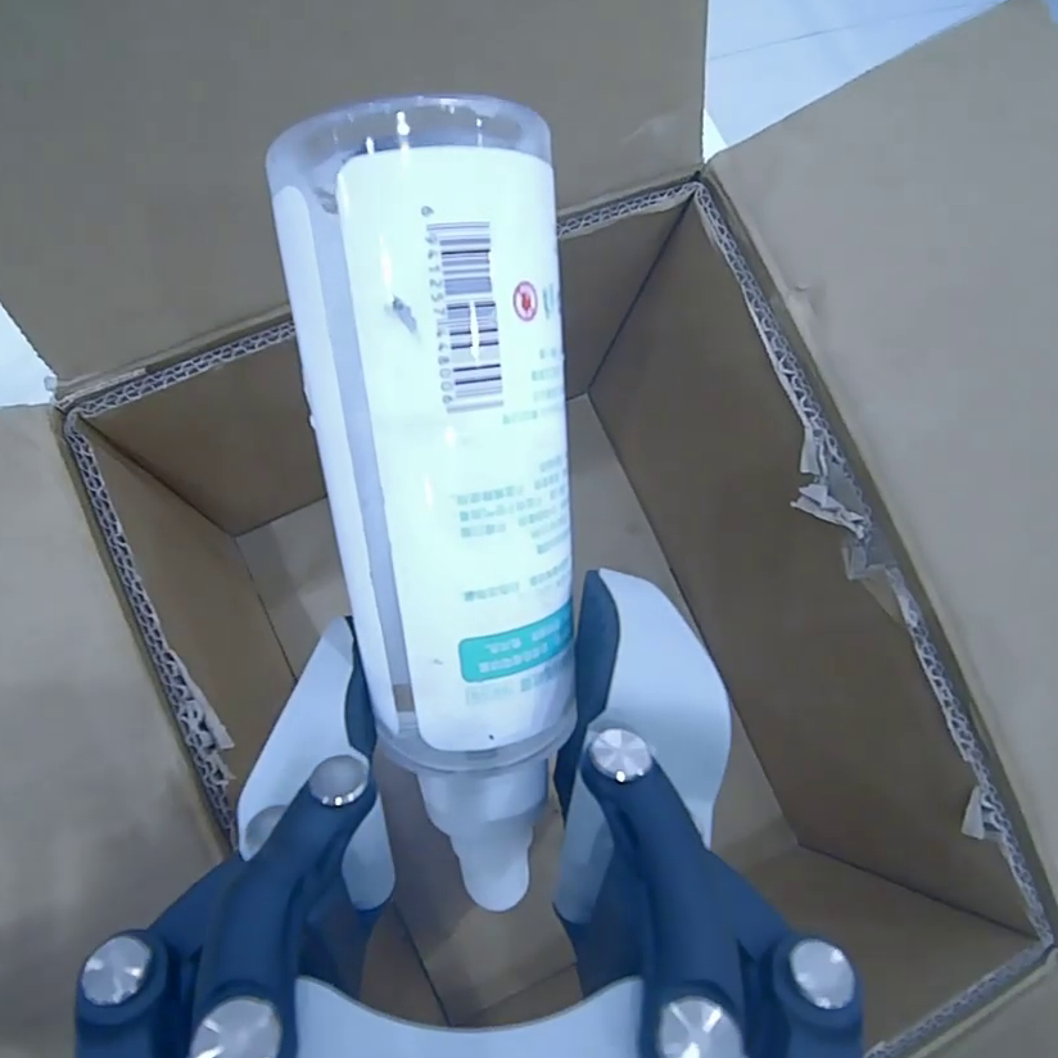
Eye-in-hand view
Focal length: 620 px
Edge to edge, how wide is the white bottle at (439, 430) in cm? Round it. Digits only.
4
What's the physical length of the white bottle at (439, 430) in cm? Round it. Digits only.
14
